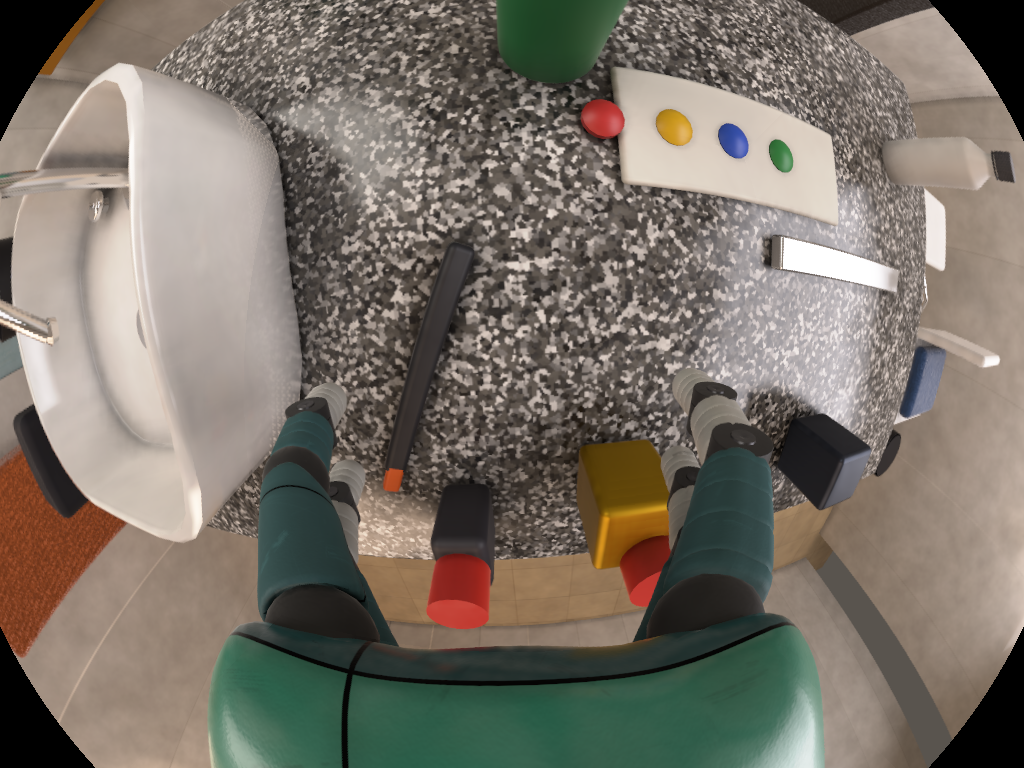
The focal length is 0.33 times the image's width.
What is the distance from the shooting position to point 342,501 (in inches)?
4.40

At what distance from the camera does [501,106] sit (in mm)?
167

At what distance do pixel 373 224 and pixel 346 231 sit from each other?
20 millimetres

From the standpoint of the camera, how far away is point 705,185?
17.7 cm

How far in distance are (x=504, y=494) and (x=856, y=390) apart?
1.337ft

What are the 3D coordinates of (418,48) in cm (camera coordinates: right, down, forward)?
(-6.4, -22.8, 14.6)

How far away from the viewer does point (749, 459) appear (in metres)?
0.062

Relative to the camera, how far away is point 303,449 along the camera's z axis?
0.077 m

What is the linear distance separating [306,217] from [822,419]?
0.480 meters

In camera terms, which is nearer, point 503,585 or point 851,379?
point 851,379

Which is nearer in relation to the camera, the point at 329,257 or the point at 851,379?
the point at 329,257

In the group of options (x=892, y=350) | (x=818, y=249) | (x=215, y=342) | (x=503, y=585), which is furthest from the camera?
(x=503, y=585)

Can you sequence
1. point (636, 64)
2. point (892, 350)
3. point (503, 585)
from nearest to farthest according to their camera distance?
1. point (636, 64)
2. point (892, 350)
3. point (503, 585)

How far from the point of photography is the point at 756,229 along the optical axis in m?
0.194

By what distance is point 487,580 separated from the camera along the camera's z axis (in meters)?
0.199

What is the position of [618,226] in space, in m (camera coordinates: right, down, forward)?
(0.069, -0.102, 0.198)

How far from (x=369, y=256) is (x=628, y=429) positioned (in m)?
0.226

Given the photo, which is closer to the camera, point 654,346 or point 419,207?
point 419,207

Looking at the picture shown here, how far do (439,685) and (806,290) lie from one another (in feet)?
1.111

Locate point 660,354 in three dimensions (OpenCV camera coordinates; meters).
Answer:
(0.107, -0.021, 0.231)

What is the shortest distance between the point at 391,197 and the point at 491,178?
0.065m

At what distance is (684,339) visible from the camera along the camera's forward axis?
0.227 m

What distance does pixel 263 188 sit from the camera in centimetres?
15.4
